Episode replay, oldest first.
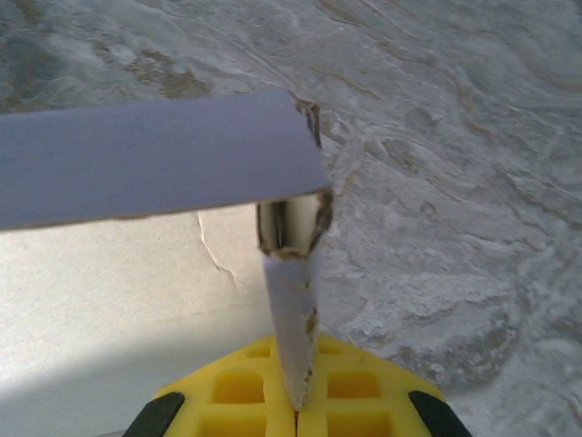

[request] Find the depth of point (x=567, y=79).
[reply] 34.9 centimetres
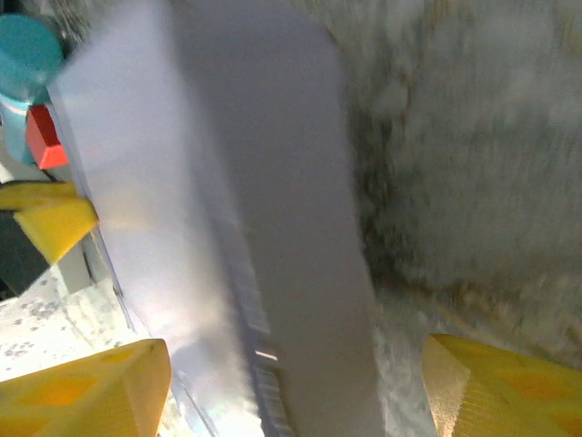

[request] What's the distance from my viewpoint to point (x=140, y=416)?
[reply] 7.8 centimetres
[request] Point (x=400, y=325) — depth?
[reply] 11.8 centimetres
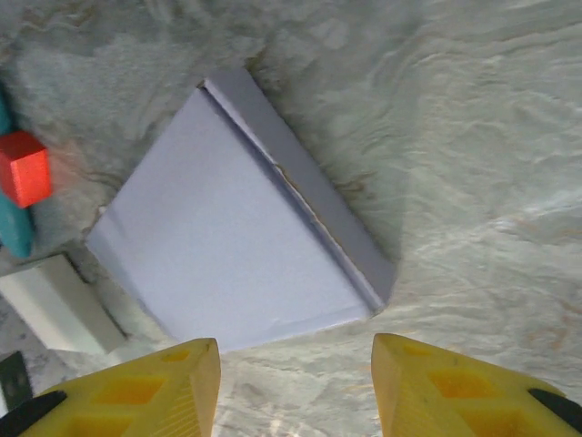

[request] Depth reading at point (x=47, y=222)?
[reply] 38.7 centimetres
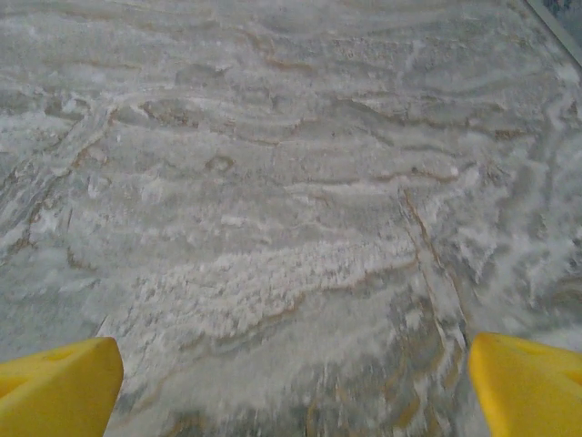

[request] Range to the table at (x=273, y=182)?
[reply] 18.2 centimetres
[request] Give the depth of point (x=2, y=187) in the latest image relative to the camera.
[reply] 17.9 centimetres
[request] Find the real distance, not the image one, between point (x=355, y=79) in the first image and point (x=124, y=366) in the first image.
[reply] 26.3 centimetres
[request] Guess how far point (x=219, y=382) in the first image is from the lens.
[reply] 7.0 centimetres
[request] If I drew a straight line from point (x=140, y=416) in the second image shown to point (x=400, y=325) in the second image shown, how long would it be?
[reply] 8.1 centimetres
